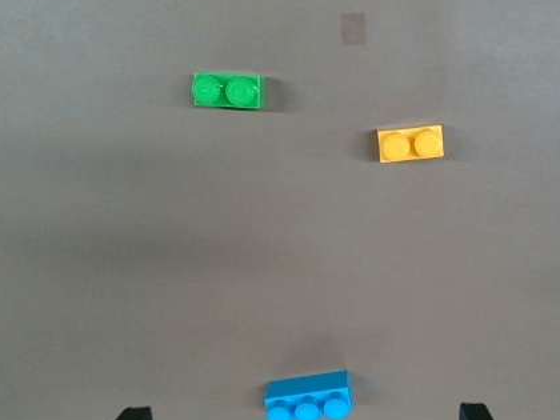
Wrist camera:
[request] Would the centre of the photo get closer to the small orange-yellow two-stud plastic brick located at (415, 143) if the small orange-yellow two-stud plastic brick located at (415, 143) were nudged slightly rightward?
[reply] no
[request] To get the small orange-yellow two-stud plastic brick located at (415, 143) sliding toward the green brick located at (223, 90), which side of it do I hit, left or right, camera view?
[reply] right
